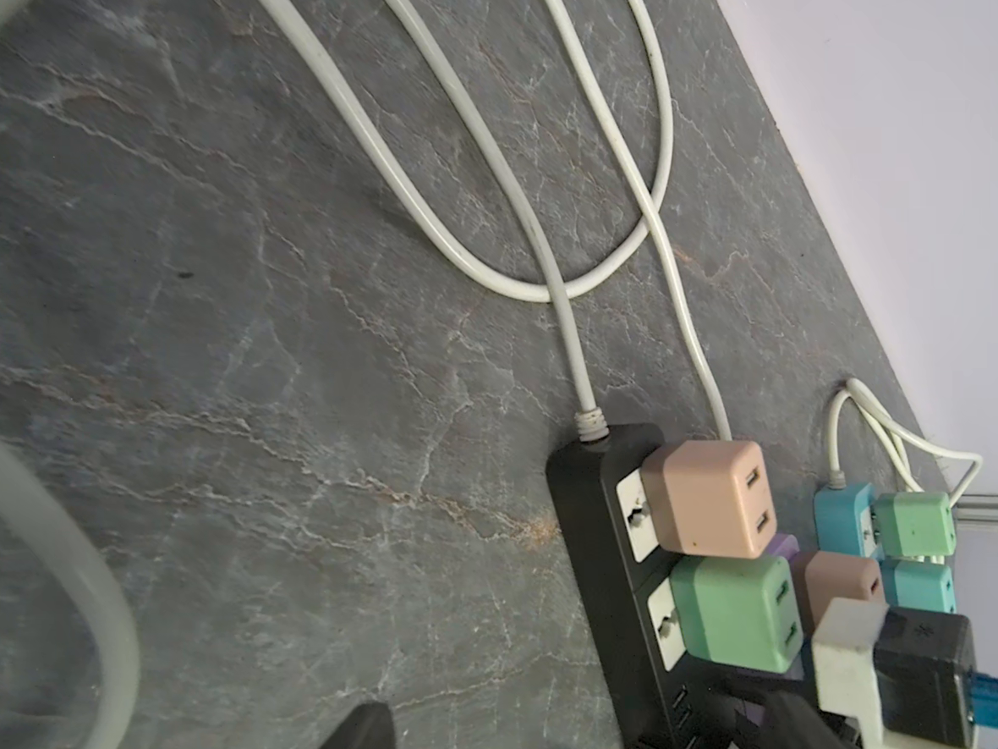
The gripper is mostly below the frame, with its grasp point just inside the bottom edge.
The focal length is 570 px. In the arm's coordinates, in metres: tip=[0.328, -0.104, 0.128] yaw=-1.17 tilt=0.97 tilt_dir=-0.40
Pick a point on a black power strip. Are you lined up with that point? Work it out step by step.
Black power strip: pixel (672, 716)
Going straight down, the gripper lands at: (285, 630)
Gap right in the image: about 0.154 m
Gap up in the image: about -0.052 m
Image right, in the arm's axes = (cos(yaw), sin(yaw)) = (cos(-1.17), sin(-1.17)) = (0.390, -0.921)
Image up, in the arm's axes = (-sin(yaw), cos(yaw)) = (0.921, 0.390)
Move = gap right * image right + gap up * image up = 0.154 * (0.390, -0.921) + (-0.052) * (0.921, 0.390) = (0.012, -0.162) m
Target = tip + move = (0.328, -0.104) + (0.012, -0.162) = (0.340, -0.266) m
Length of the move = sqrt(0.012^2 + (-0.162)^2) = 0.162 m
Lined up (within 0.02 m)? 0.162 >= 0.02, so no
